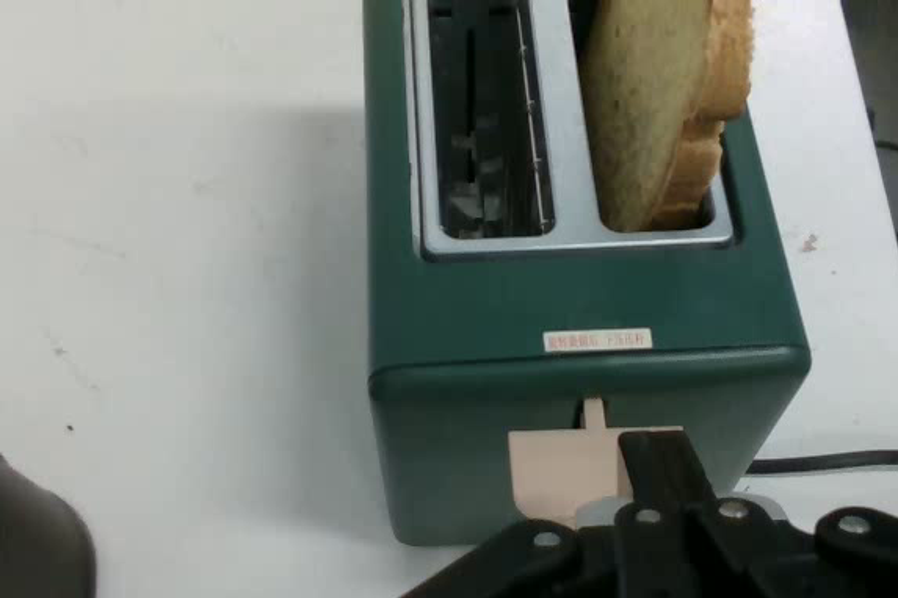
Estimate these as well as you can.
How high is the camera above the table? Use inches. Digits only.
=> 15.1
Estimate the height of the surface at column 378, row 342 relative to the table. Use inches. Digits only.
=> 6.1
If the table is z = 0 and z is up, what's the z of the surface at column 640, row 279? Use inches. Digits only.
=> 6.2
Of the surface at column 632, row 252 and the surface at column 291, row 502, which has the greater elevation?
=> surface at column 632, row 252
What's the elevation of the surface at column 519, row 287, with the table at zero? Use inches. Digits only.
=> 6.2
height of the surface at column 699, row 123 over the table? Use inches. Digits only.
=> 7.0
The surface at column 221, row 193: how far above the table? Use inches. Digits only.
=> 0.0
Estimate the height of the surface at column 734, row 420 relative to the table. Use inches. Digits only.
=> 4.8
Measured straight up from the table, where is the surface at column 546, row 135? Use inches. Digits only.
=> 6.2
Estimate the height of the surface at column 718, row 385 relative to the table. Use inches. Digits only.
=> 5.8
